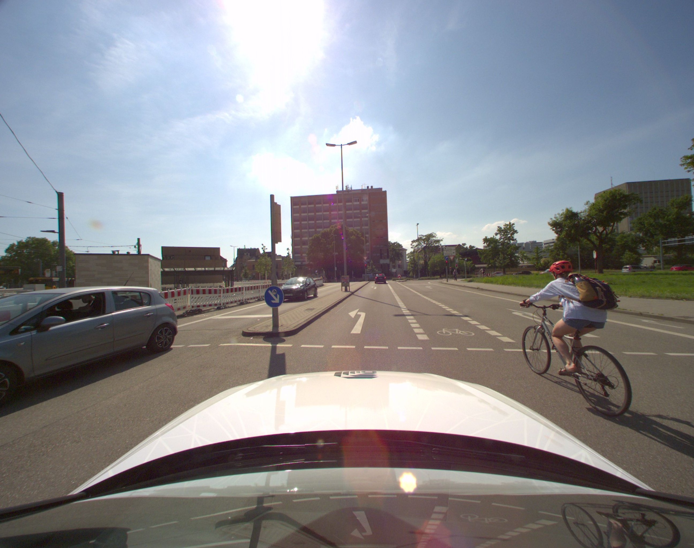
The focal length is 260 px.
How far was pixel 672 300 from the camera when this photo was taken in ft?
35.0

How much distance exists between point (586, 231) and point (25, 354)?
47.6 meters

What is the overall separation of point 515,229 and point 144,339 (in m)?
84.7

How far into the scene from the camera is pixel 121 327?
464 centimetres

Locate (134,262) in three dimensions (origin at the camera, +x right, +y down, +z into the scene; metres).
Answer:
(-11.03, -0.51, 13.15)

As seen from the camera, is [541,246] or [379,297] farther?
[541,246]

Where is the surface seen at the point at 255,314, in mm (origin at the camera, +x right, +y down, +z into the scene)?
(-3955, 1689, 10614)

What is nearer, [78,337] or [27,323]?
[27,323]

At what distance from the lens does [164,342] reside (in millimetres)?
5532

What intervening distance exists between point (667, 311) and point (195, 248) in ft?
180

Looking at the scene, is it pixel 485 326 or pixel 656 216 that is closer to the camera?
pixel 485 326

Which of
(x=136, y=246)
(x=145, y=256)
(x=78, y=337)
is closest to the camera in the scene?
(x=78, y=337)

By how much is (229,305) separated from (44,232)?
40.1 ft

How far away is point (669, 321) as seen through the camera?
7.73 m

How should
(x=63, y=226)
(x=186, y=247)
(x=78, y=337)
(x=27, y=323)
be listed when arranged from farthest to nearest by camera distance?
(x=186, y=247) > (x=63, y=226) > (x=78, y=337) > (x=27, y=323)

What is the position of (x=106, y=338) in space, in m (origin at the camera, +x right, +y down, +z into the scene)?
(-4.14, 1.09, 4.38)

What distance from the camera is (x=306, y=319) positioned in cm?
808

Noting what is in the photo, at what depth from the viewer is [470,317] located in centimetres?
874

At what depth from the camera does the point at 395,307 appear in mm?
11456

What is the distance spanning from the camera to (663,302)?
33.9 feet

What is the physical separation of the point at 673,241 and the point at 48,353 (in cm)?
9519

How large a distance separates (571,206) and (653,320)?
3761 centimetres

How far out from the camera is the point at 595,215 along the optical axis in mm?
33053
